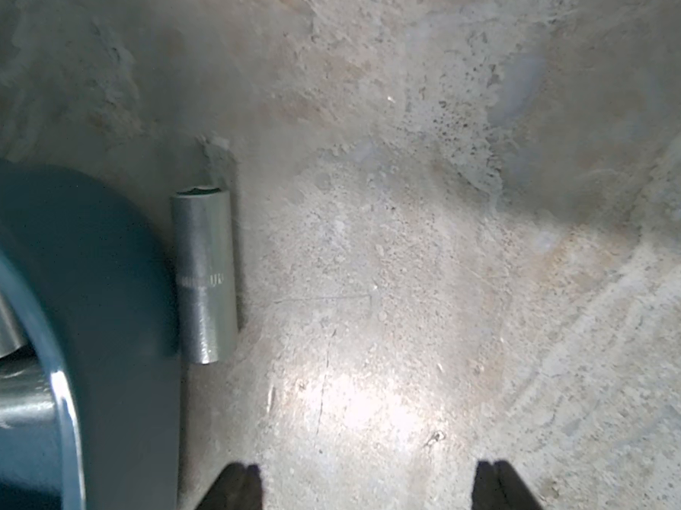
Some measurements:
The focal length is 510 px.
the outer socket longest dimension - 5 centimeters
